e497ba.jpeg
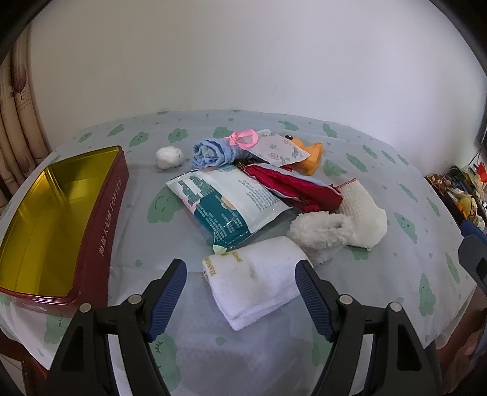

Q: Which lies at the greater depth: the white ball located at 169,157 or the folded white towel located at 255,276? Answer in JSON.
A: {"value": "white ball"}
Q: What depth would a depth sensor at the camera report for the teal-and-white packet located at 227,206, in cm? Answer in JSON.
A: {"value_cm": 19.0}
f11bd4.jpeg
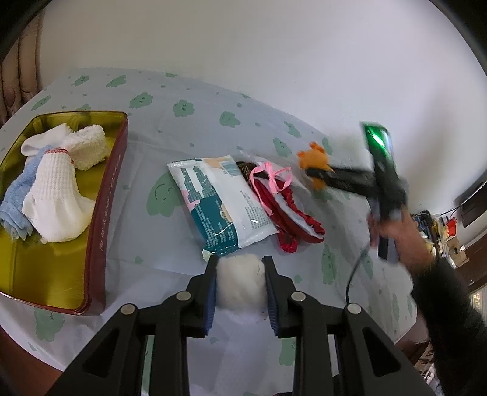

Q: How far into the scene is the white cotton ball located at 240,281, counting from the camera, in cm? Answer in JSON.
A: {"value_cm": 9.3}
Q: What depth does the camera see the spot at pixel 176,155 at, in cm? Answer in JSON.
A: {"value_cm": 25.3}
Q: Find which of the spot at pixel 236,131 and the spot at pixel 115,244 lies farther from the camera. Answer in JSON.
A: {"value": "spot at pixel 236,131"}
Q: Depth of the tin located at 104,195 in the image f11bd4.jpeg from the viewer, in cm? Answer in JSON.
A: {"value_cm": 14.1}
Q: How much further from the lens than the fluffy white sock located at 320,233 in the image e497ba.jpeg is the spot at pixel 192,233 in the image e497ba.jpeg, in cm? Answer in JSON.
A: {"value_cm": 3.7}
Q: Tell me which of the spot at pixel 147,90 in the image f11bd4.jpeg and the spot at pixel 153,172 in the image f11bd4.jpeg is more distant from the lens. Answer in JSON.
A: {"value": "spot at pixel 147,90 in the image f11bd4.jpeg"}
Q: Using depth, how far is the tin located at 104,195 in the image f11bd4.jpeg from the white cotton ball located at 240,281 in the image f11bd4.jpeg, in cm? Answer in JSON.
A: {"value_cm": 14.6}
